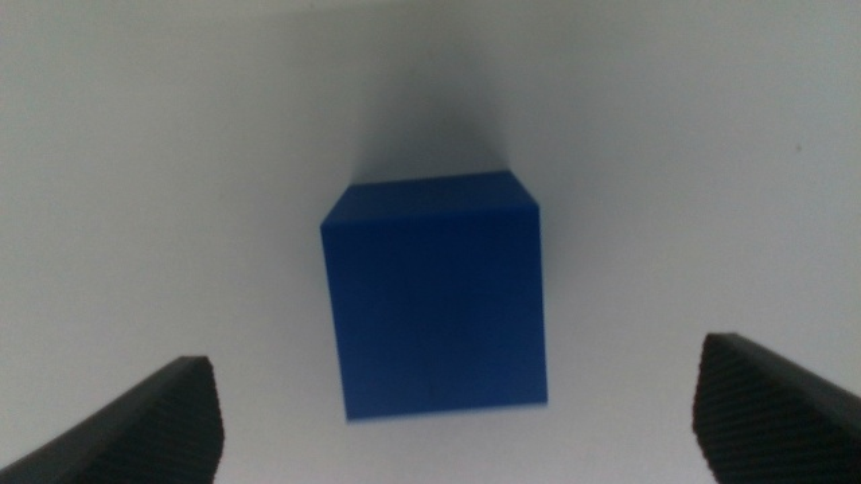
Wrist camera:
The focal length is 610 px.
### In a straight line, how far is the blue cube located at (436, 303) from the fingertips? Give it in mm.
27

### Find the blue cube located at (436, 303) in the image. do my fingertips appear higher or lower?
lower

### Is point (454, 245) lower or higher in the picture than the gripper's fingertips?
higher

